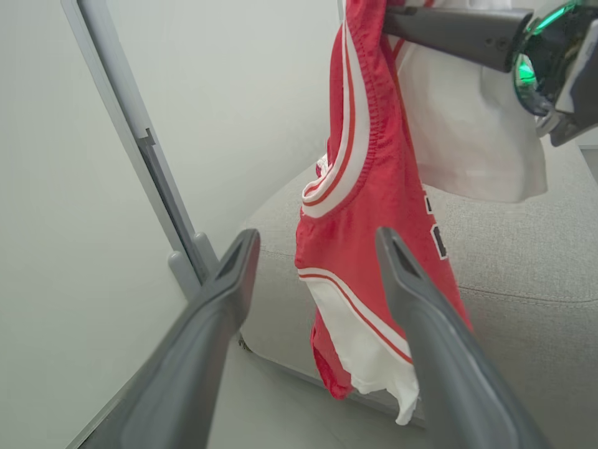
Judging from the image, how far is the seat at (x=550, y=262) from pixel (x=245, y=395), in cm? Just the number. 58.8
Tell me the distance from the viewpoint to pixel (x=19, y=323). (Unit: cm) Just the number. 47.6
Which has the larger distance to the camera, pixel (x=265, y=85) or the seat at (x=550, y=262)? pixel (x=265, y=85)
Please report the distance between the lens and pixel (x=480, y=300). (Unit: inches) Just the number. 11.6
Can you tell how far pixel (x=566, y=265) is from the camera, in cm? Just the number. 27.7
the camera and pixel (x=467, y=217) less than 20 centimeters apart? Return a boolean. False
